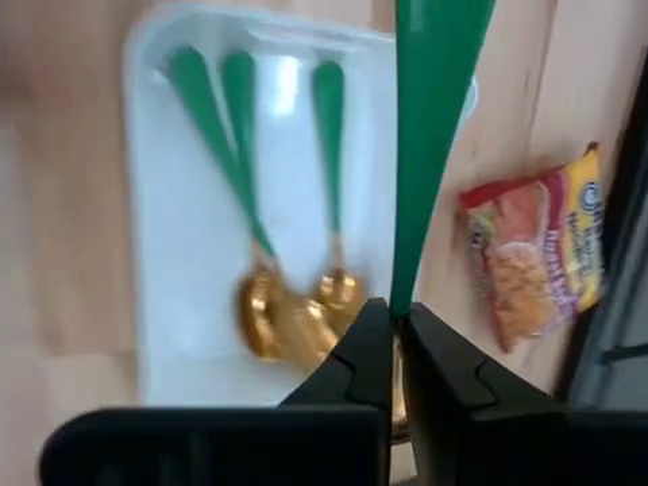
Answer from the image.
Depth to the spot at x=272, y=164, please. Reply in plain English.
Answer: Relative to the camera, the spot at x=272, y=164 sits at a depth of 0.247 metres.
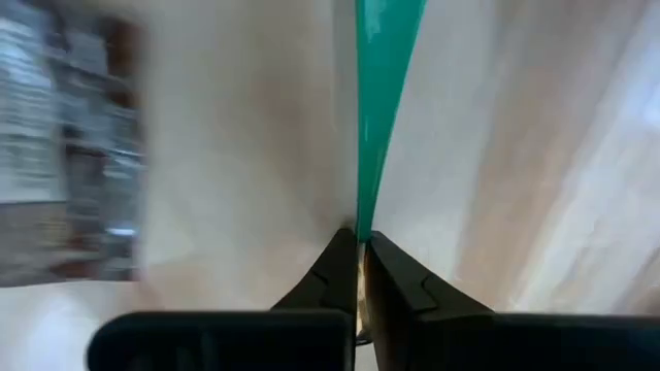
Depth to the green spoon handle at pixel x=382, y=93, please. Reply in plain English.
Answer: Relative to the camera, the green spoon handle at pixel x=382, y=93 sits at a depth of 0.082 metres.
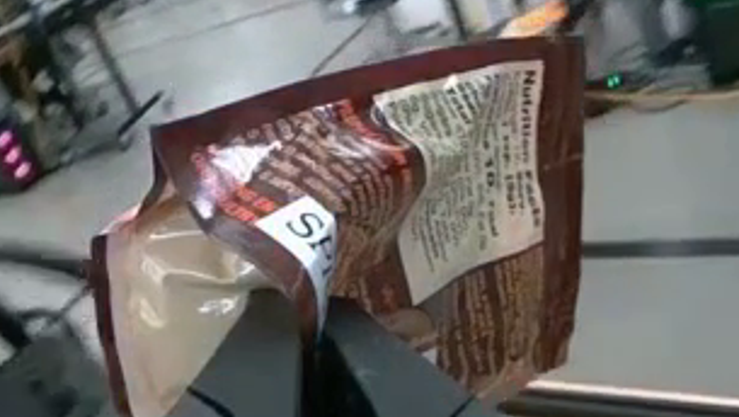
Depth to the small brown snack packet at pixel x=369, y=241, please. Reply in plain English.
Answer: Relative to the camera, the small brown snack packet at pixel x=369, y=241 sits at a depth of 0.117 metres.
